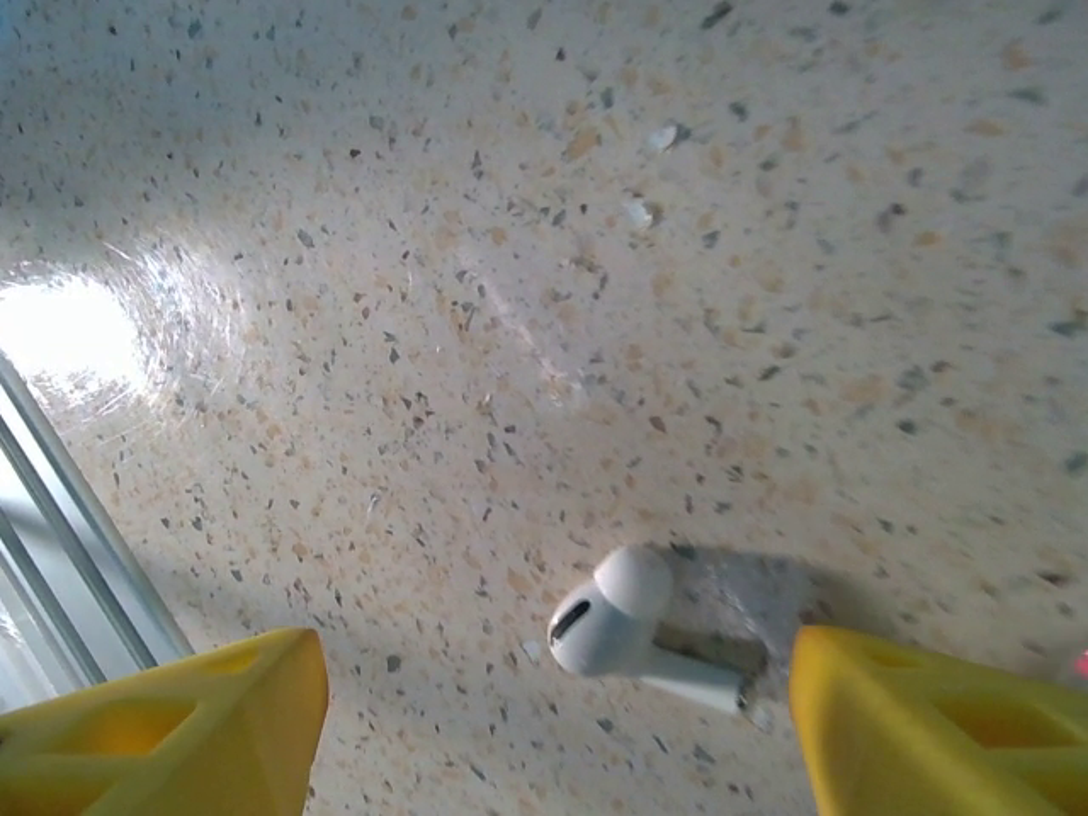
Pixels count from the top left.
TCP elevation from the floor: 0.9 inches.
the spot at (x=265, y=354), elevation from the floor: 0.0 inches.
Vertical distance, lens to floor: 3.9 inches.
